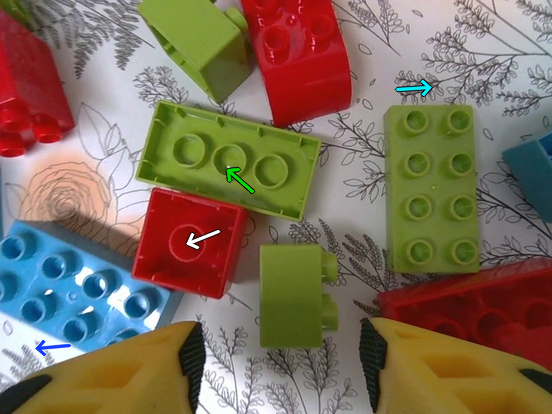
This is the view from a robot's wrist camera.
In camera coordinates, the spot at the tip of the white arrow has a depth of 12 cm.
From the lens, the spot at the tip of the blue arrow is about 13 cm away.
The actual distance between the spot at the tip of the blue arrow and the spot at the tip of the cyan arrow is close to 19 cm.
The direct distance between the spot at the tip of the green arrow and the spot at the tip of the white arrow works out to 3 cm.
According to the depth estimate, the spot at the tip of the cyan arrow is 14 cm from the camera.
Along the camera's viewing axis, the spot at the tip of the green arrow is 13 cm out.
